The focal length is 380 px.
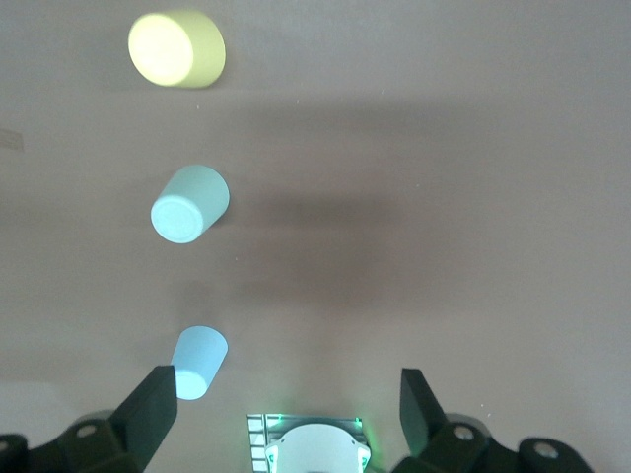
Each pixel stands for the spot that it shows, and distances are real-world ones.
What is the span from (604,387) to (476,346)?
0.236 metres

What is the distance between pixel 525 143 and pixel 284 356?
0.444 meters

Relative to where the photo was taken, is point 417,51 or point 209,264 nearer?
point 417,51

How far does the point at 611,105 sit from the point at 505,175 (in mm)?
129

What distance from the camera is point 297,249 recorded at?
1.672 ft

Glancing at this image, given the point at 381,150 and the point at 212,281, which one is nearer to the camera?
the point at 381,150

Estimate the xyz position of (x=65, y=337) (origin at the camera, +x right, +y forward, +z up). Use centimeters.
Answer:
(-39.3, 58.8, -15.5)

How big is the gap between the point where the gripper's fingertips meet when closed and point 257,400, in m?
0.530

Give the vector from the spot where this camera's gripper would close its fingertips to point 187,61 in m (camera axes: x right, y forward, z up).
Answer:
(-0.105, 0.172, 0.216)

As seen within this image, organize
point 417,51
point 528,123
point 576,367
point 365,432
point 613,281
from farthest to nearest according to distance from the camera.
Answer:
point 365,432 > point 576,367 > point 613,281 > point 528,123 > point 417,51

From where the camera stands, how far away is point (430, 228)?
1.609ft

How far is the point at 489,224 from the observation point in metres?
0.485

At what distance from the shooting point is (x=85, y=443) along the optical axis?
0.102 m

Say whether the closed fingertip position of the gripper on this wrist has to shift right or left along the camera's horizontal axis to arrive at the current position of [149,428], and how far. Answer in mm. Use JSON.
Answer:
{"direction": "left", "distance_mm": 45}

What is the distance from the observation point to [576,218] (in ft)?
1.571

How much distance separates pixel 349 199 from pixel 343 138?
7.6 cm

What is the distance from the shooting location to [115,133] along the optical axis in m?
0.447

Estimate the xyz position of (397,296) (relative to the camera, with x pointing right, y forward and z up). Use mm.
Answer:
(112, 538, -82)

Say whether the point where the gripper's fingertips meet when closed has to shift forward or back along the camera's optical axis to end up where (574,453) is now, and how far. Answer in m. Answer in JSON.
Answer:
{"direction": "back", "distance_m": 0.069}

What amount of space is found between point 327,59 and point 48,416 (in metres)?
0.751

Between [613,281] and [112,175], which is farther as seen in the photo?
[613,281]

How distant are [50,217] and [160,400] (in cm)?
47.5

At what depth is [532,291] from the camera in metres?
0.529

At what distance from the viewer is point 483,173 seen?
0.457 metres

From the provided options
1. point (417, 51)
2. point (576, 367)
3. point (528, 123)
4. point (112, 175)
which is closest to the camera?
point (417, 51)

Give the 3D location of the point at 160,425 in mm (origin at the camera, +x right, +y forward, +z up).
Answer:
(-56, 135, -67)

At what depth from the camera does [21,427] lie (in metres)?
0.682
